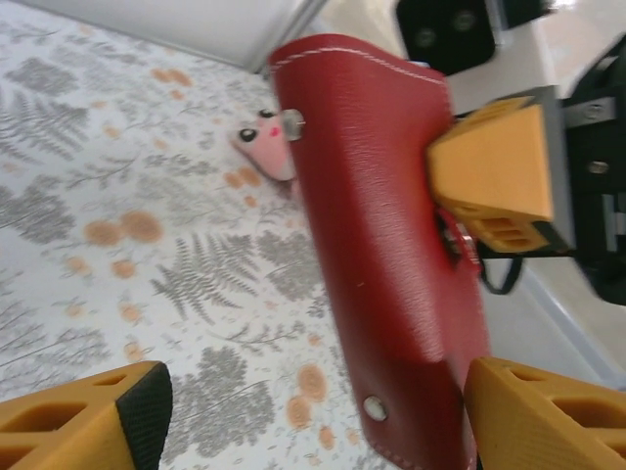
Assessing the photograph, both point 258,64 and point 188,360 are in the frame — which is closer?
point 188,360

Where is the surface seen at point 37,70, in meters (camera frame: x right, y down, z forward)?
(-0.294, -0.179, 0.413)

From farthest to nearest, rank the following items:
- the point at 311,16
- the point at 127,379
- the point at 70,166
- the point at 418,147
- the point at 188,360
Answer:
the point at 311,16 > the point at 70,166 > the point at 188,360 > the point at 418,147 > the point at 127,379

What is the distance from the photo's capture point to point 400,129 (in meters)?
0.097

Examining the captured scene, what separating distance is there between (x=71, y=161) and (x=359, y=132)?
0.379 metres

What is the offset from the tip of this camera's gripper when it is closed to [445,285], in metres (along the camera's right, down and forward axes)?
(0.033, -0.022, 0.006)

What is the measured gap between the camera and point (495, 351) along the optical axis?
76.8 centimetres

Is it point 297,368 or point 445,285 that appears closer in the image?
point 445,285

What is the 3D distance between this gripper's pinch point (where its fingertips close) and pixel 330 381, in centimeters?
35.7

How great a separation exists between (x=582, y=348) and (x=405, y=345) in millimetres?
787

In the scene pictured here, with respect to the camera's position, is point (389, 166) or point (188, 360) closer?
point (389, 166)

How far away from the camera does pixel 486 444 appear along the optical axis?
0.275 ft

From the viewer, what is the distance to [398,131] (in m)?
0.095

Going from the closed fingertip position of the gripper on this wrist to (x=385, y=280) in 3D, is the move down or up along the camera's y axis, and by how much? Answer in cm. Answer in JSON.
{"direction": "up", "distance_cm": 2.5}

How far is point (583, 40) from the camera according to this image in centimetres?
61.7

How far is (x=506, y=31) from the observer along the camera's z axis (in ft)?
0.540

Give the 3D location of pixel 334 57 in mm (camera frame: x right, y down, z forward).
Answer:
(5, -38, 81)

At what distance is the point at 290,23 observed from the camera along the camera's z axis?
0.808 meters

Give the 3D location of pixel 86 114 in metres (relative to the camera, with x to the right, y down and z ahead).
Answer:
(-0.246, -0.134, 0.422)

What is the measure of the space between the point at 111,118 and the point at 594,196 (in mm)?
467

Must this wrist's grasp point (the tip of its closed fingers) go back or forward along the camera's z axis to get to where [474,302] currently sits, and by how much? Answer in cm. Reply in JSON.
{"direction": "forward", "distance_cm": 2.4}

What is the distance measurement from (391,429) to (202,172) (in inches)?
17.77

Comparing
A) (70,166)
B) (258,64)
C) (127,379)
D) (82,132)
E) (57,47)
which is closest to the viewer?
(127,379)

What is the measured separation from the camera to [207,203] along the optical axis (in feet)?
1.542

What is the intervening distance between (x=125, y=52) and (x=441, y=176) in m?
0.585

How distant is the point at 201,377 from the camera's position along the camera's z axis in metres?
0.328

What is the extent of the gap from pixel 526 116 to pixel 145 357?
306mm
